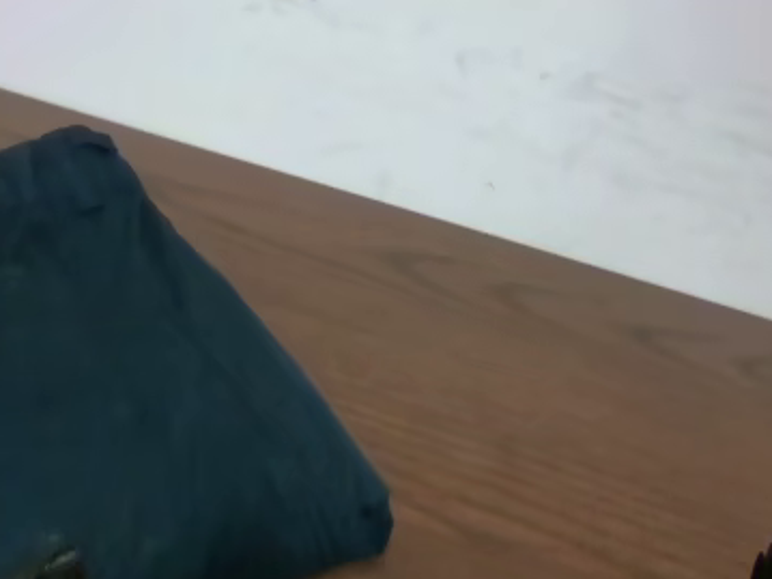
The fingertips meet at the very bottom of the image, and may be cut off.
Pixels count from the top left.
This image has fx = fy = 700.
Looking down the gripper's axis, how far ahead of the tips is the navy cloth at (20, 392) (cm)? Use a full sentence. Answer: Ignoring sideways offset, the navy cloth at (20, 392) is ahead of the fingertips along the gripper's pointing direction by 14.8 centimetres.
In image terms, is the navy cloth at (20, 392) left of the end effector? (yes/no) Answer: yes
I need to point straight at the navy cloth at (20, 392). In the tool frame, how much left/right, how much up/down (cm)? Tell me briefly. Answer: Go 14.8 centimetres to the left and 6.1 centimetres down.
